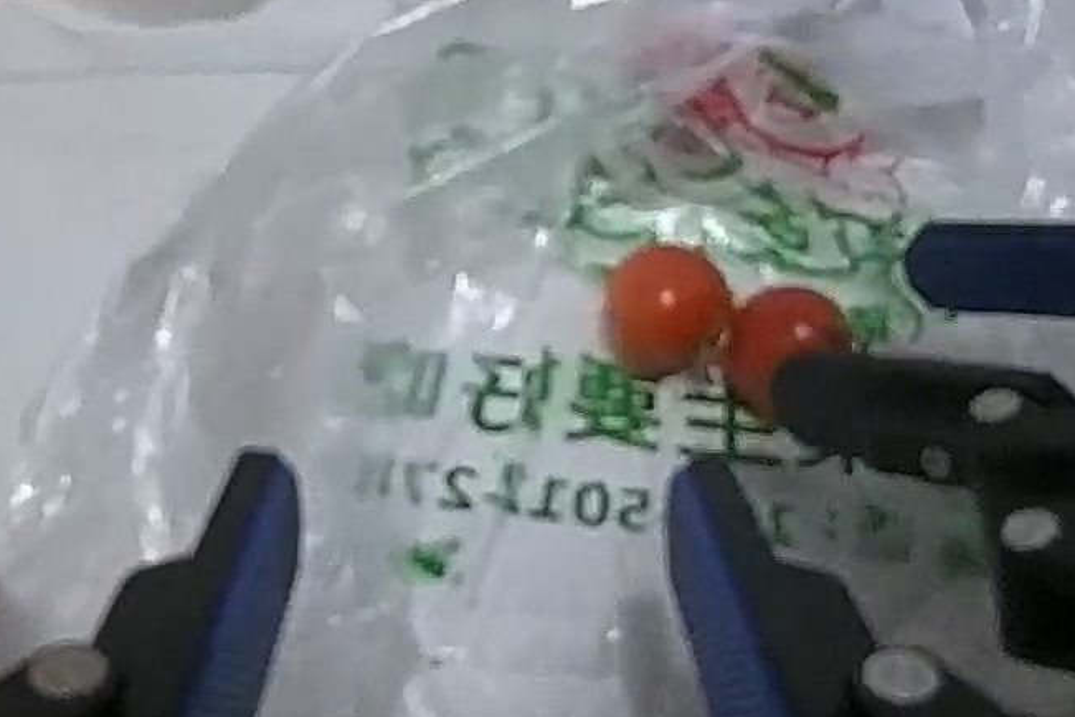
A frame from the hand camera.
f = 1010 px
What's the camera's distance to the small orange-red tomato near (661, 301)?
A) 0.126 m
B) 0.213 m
B) 0.213 m
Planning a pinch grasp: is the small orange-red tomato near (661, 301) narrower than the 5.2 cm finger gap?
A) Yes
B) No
A) Yes
